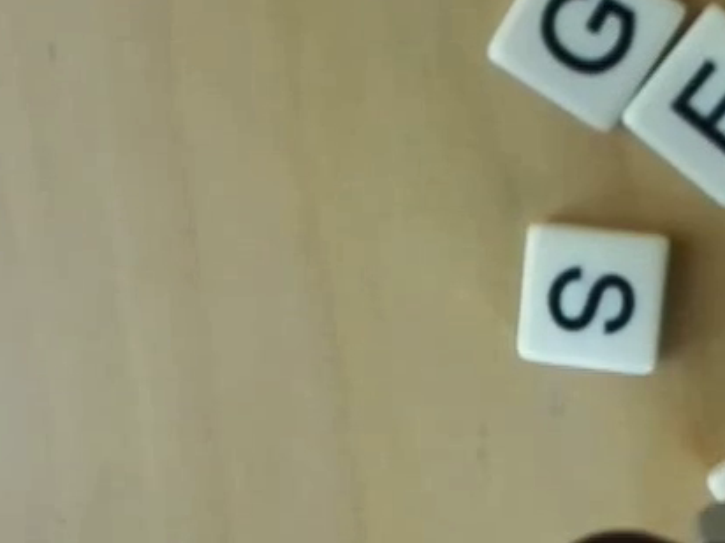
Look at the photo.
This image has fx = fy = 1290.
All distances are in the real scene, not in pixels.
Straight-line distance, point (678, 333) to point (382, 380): 4.2 centimetres.
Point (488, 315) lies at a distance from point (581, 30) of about 4.0 centimetres.
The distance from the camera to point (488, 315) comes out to 17.5 centimetres.
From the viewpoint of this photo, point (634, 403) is 17.2 centimetres away.
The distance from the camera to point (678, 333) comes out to 16.9 centimetres.
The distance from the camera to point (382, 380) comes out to 18.1 centimetres.
